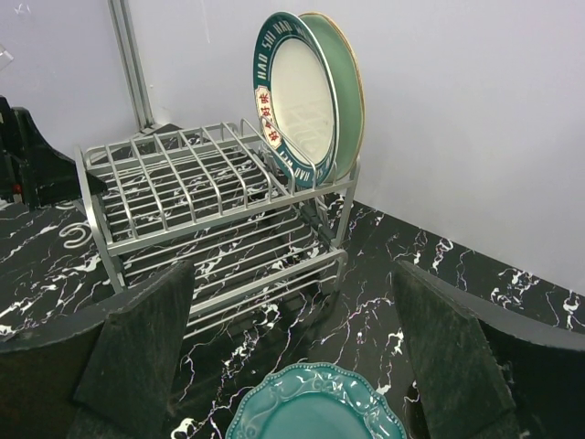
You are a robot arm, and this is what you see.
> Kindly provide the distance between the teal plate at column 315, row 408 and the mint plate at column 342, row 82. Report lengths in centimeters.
37.5 cm
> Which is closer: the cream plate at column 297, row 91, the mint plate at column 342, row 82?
the mint plate
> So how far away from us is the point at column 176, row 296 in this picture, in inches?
5.1 in
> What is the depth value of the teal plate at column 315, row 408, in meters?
0.435 m
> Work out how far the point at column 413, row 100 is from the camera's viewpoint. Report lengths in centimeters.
57.0 cm
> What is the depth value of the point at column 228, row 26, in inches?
26.1 in
